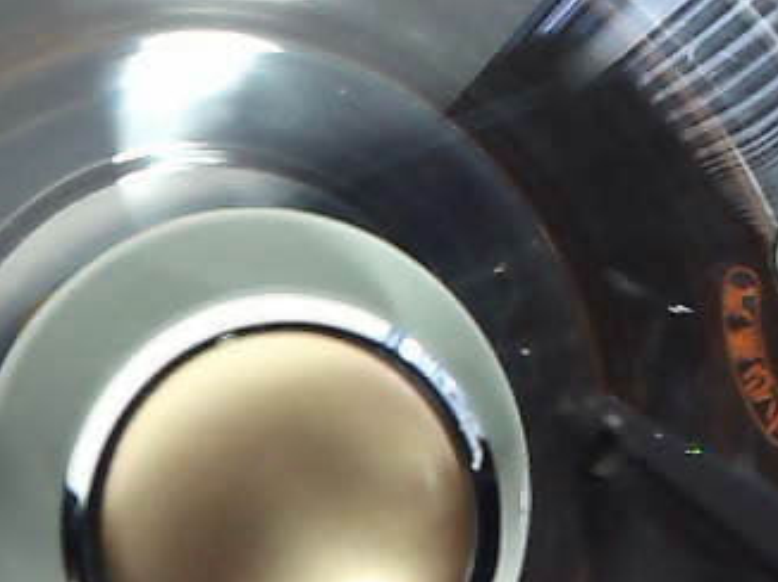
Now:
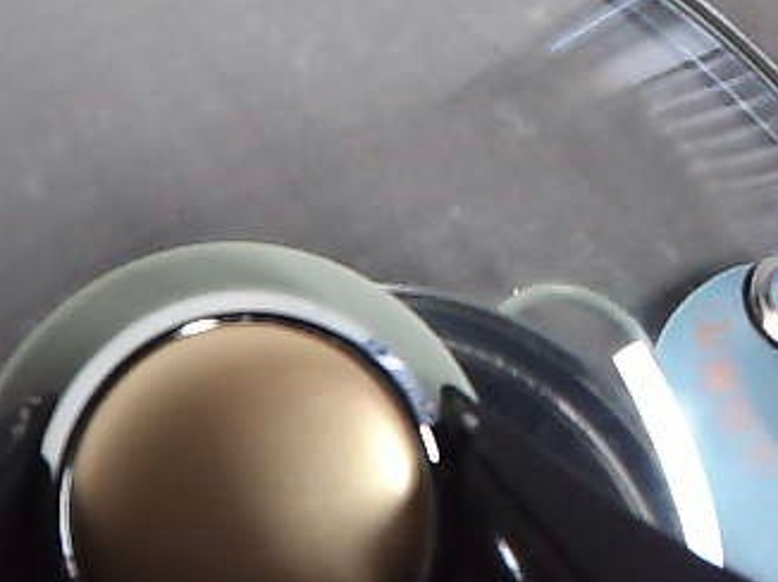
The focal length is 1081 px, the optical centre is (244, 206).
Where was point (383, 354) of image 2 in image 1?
moved
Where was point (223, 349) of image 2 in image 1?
moved
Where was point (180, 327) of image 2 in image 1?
moved
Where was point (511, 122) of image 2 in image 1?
out of view
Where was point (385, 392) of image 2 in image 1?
moved
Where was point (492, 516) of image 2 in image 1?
on the gripper
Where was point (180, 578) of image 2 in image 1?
moved
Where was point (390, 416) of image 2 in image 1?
moved
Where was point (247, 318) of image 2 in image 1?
moved
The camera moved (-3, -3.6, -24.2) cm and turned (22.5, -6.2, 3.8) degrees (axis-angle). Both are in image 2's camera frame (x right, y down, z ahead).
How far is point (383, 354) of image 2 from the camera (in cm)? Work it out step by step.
In image 1: it moved, so can't triangulate
Depth ≈ 11.1 cm
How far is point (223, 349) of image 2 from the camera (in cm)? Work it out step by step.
In image 1: it moved, so can't triangulate
Depth ≈ 11.0 cm
